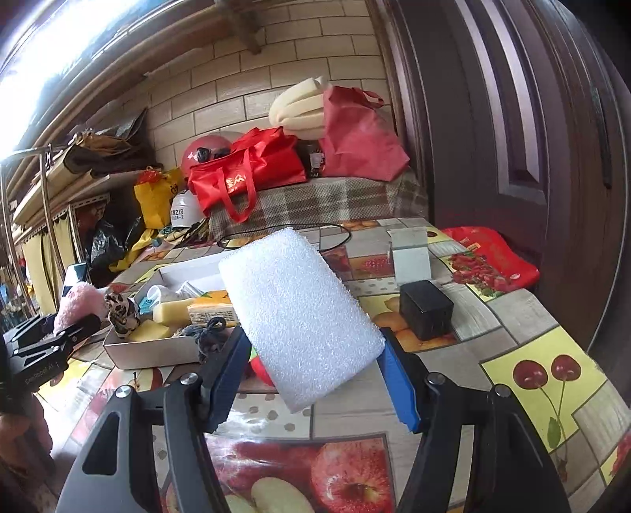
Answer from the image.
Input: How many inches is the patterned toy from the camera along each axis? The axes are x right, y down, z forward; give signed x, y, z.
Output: [-9.3, 2.2, 9.1]
